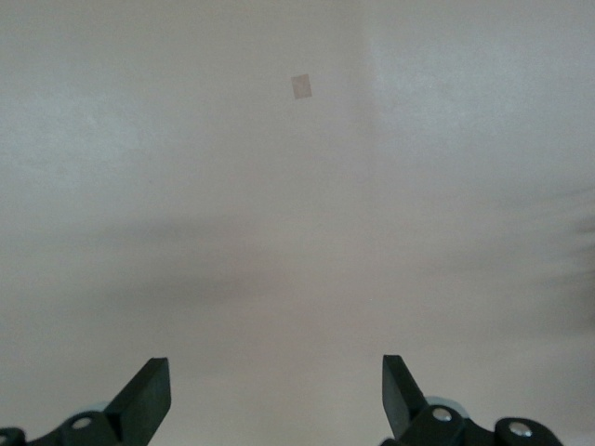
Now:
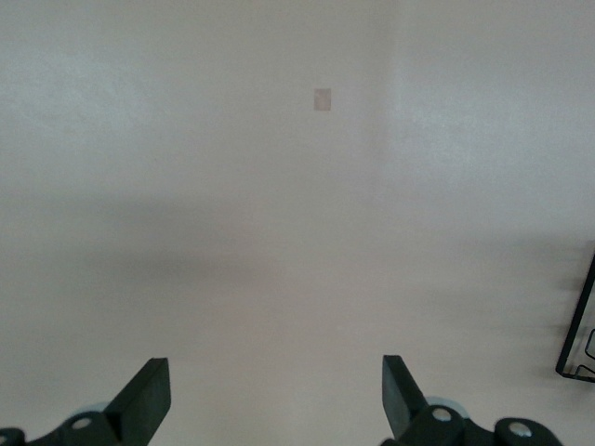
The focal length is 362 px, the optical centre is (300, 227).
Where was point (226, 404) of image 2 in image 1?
[268, 408]
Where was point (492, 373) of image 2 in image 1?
[532, 331]
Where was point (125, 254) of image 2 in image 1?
[140, 279]
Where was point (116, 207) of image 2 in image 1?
[122, 236]
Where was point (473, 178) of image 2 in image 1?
[473, 134]
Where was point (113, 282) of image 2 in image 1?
[135, 309]
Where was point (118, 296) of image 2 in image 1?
[142, 322]
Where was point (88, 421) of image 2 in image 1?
on the gripper
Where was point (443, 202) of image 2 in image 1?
[446, 165]
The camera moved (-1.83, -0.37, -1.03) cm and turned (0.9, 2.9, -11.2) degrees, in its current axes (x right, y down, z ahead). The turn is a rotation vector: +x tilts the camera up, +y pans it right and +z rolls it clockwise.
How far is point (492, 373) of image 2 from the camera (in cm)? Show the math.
Match in image 1: (532, 331)
Lens distortion: small
With the camera's turn undone = (532, 331) rotated by (-0.9, -2.9, 11.2) degrees = (484, 374)
Disparity in x = 484 - 492 = -8 px, too small to triangulate
Depth ≈ 58.6 cm
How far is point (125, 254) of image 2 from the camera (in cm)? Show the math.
Match in image 1: (140, 279)
Lens distortion: small
With the camera's turn undone = (140, 279) rotated by (-0.9, -2.9, 11.2) degrees = (109, 251)
Disparity in x = 109 - 125 = -16 px
Pixels from centre = 109 - 300 = -191 px
Depth = (focal length · move right - pixels from centre · move ahead) / disparity = (362 · (-1.83) - (-191) · (-1.03)) / (-16) = (-662.46 - 196.73) / (-16) = -859.19 / (-16) = 53.7 cm
